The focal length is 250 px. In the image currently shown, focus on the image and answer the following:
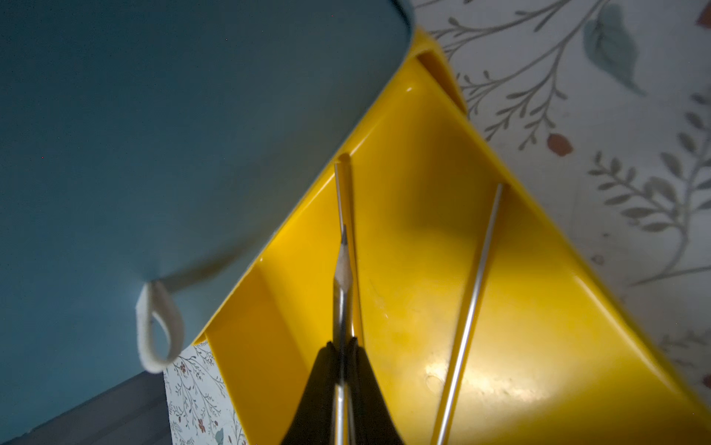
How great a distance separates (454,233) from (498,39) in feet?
0.274

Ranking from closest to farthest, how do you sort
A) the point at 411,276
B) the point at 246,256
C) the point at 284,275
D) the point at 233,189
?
the point at 233,189 → the point at 246,256 → the point at 411,276 → the point at 284,275

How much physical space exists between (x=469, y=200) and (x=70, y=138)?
0.130 meters

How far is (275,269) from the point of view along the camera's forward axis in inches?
7.97

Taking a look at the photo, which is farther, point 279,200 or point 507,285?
point 507,285

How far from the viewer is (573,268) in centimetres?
10.2

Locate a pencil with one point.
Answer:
(343, 277)

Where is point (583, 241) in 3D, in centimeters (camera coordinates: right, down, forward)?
(9.6, 0.9, 10.0)

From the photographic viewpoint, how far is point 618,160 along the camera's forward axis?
92 millimetres

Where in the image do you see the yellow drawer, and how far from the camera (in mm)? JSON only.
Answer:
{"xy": [519, 308], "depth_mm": 113}

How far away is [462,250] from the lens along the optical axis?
0.124 metres

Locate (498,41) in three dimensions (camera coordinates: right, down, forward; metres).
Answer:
(0.068, -0.073, 0.110)

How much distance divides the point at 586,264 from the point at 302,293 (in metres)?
0.160

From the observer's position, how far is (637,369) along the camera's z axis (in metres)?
0.094

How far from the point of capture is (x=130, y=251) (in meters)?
0.057

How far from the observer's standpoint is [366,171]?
0.478 ft

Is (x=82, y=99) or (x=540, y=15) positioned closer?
(x=82, y=99)

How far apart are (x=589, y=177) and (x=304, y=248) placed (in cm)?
15.4

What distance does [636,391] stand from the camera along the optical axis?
0.310ft
